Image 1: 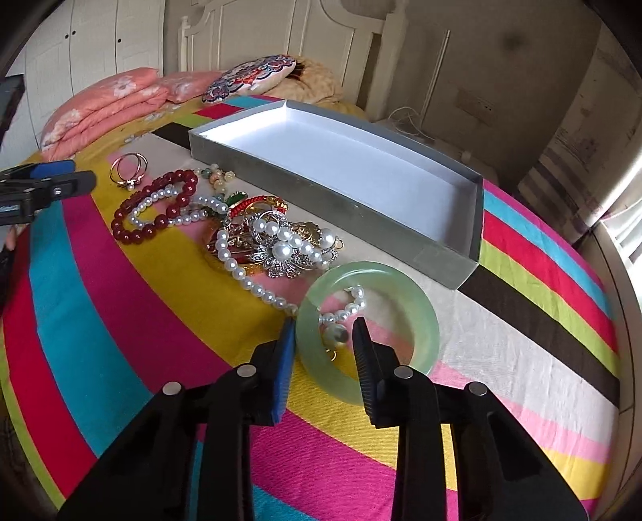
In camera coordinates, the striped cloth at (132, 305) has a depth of 5 inches.
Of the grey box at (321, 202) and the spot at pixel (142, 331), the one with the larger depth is the grey box at (321, 202).
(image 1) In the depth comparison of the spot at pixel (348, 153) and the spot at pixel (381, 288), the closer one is the spot at pixel (381, 288).
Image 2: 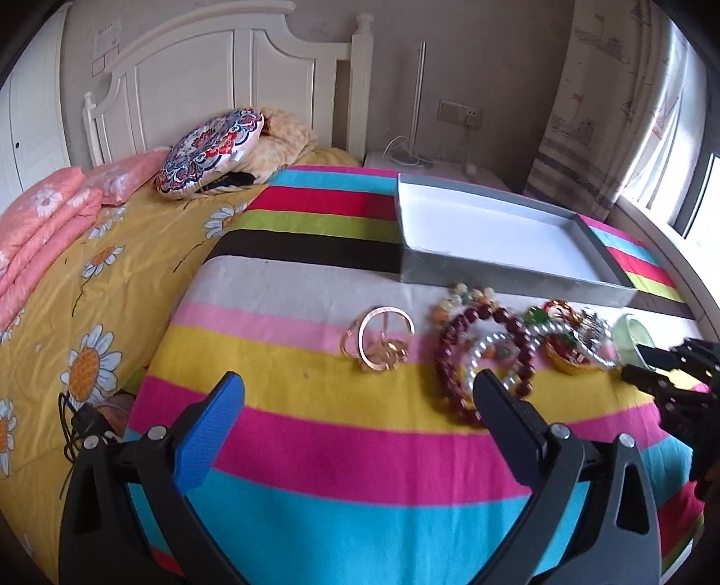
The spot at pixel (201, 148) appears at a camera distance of 23 inches.
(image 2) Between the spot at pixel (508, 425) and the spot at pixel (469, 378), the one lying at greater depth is the spot at pixel (469, 378).
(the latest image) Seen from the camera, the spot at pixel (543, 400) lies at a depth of 6 inches.
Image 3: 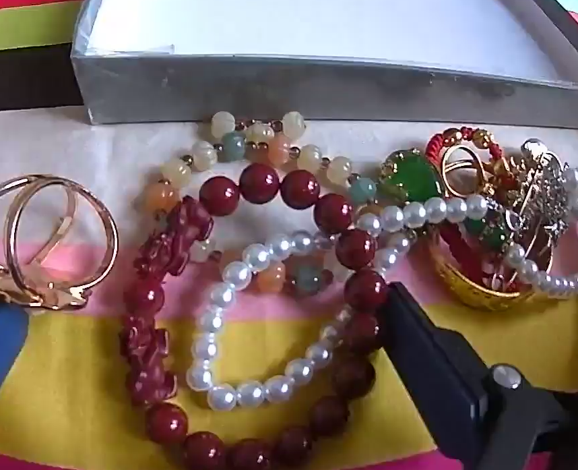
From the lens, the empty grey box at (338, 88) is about 6 inches away.
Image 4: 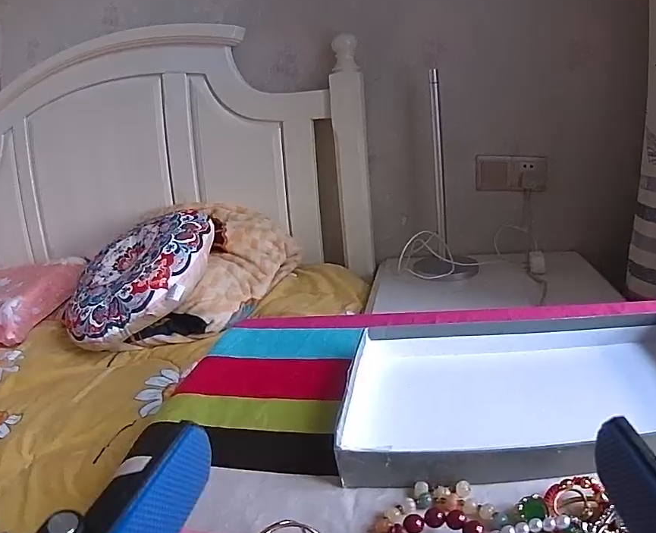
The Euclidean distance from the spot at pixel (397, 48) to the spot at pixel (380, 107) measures 6 inches.
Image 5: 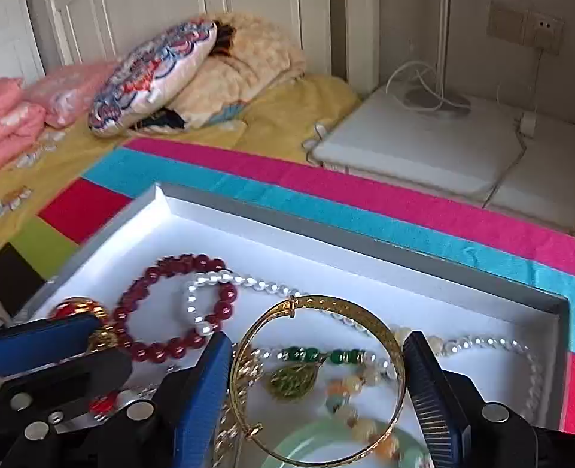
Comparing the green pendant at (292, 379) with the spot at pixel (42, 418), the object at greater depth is the green pendant at (292, 379).
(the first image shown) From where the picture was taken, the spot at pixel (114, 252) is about 6 inches away.
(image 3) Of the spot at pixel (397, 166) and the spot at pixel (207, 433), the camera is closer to the spot at pixel (207, 433).
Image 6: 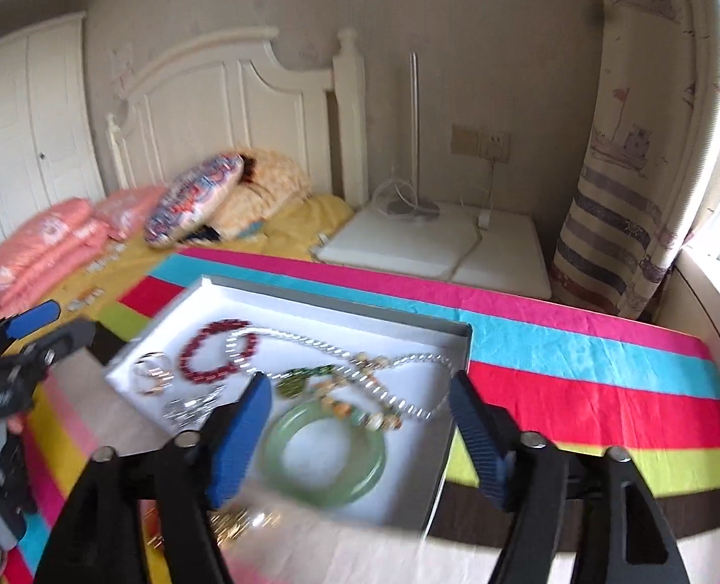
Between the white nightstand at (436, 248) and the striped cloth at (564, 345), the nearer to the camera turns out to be the striped cloth.
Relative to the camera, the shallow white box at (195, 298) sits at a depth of 13 inches.
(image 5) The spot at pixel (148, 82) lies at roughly 26 inches from the camera.
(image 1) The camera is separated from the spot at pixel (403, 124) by 32 inches.
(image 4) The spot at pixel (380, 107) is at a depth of 43 inches.
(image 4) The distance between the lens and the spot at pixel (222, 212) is 44 inches.
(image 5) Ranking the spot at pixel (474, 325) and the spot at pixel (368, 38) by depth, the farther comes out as the spot at pixel (368, 38).
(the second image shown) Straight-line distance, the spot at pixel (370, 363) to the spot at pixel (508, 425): 4 inches.
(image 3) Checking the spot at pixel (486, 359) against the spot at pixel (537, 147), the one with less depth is the spot at pixel (486, 359).
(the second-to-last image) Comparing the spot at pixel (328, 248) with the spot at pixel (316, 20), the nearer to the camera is the spot at pixel (328, 248).
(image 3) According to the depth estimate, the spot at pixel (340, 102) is 6 inches from the camera.
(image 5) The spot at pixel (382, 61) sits 33 inches from the camera.
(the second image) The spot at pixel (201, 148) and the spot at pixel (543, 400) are 34 inches apart.
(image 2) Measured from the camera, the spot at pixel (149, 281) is 16 inches away.
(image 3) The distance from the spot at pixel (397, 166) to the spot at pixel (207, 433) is 4 inches.
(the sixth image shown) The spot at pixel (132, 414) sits 8 inches from the camera.
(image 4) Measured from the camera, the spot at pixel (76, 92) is 46 inches away.
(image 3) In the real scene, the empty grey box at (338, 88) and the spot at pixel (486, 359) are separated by 4 inches, point to point.
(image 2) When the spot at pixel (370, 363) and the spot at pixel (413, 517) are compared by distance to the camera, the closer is the spot at pixel (413, 517).
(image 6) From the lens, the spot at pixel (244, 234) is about 32 inches away.
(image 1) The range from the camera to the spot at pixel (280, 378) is 3 inches.
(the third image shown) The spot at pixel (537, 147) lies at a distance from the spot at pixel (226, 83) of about 5 inches.
